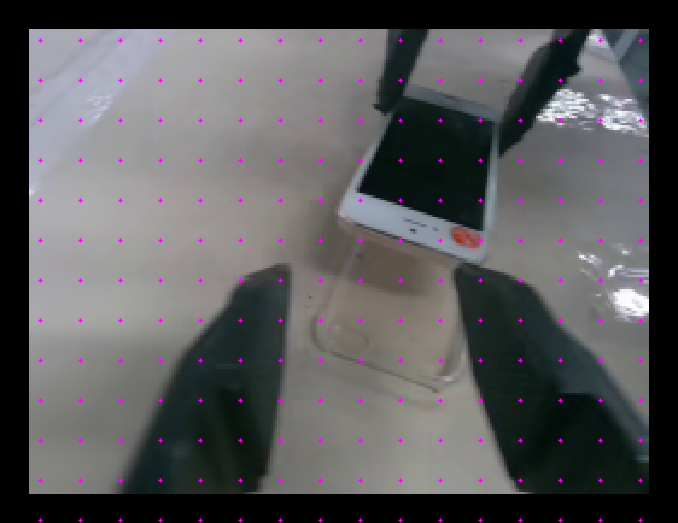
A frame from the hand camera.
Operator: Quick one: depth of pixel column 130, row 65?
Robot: around 256 millimeters
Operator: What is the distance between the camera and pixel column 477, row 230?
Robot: around 147 millimeters
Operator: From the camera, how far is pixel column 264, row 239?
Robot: around 172 millimeters
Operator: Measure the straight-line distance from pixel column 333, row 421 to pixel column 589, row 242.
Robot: around 149 millimeters
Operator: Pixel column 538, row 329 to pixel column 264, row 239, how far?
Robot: around 126 millimeters
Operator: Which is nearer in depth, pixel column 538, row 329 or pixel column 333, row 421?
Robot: pixel column 538, row 329
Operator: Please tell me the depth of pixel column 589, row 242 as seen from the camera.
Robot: around 183 millimeters
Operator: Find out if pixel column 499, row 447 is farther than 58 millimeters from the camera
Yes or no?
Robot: yes
